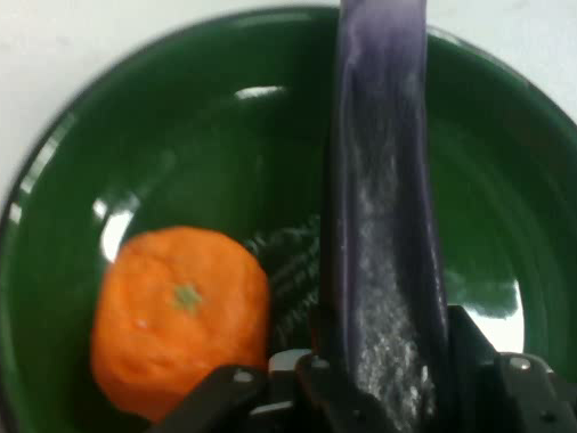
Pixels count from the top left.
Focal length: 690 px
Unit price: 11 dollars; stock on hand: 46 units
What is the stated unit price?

11 dollars

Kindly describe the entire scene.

A glossy, round green dish rests on a pale surface and holds an orange fruit on its left side. A long, dark purple object resembling an eggplant extends from the top of the view down to the black gripper at the bottom edge. Bright reflections are visible on the dish.

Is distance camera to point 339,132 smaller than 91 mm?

no

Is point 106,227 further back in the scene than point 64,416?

yes

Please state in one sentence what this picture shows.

The picture shows a long, dark purple object held by a black gripper above a round green dish that also contains an orange fruit.

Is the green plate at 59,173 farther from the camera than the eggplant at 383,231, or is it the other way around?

the green plate

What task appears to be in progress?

Picking up or placing the purple object

